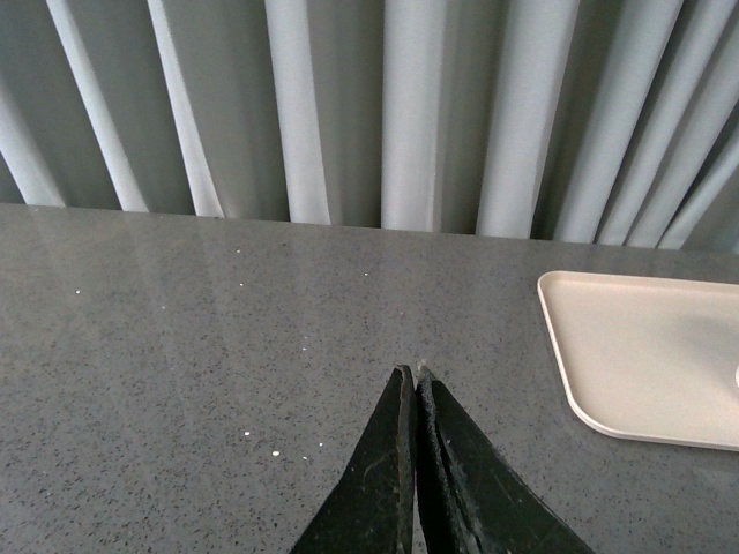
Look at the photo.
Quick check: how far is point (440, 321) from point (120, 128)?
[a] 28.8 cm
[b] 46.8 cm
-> b
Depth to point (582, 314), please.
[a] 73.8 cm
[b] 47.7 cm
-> b
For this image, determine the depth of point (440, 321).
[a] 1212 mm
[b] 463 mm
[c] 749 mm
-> b
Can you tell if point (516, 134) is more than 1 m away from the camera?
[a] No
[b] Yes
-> a
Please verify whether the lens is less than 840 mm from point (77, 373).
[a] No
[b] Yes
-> b
